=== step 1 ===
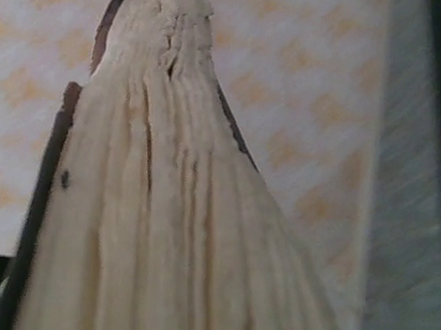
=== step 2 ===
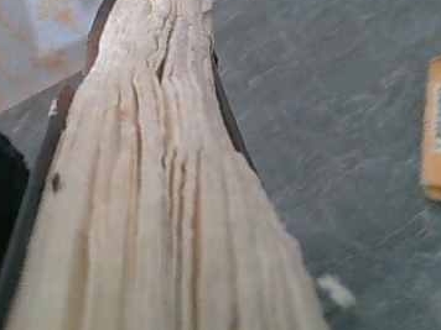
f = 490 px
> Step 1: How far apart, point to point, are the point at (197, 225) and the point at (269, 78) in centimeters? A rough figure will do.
about 65 centimetres
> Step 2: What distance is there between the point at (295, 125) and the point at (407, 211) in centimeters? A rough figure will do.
about 13 centimetres
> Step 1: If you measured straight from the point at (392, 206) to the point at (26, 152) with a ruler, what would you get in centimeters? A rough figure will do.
about 45 centimetres
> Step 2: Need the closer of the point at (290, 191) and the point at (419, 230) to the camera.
the point at (419, 230)
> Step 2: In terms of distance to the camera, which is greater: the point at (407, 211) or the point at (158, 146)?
the point at (407, 211)
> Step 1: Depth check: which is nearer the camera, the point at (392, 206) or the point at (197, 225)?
the point at (197, 225)
